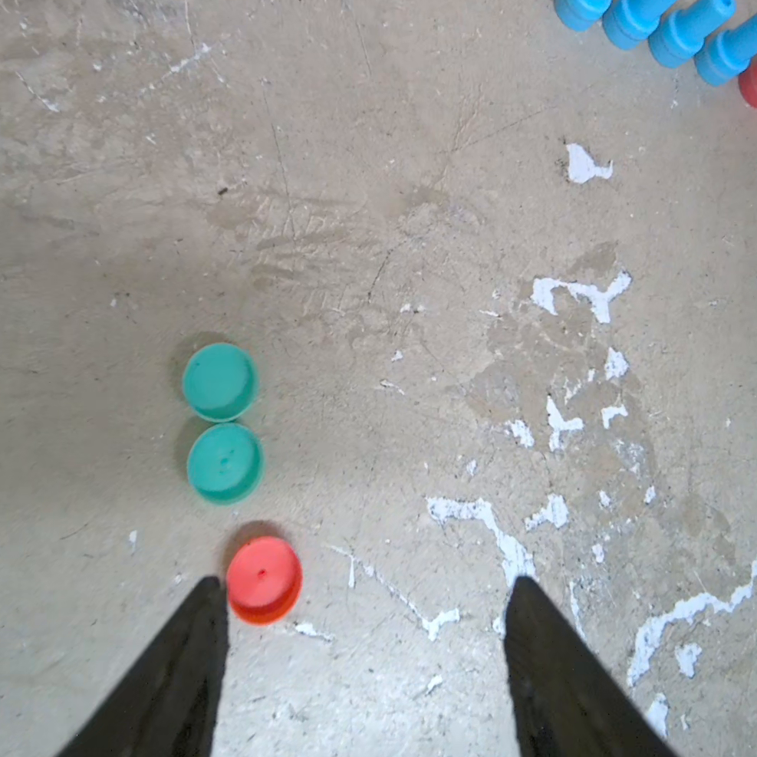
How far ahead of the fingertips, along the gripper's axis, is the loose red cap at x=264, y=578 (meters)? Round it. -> 0.06 m from the fingertips.
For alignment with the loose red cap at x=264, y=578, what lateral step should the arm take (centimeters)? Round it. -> Approximately 4 cm left.
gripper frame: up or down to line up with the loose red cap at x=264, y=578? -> The gripper should go down.
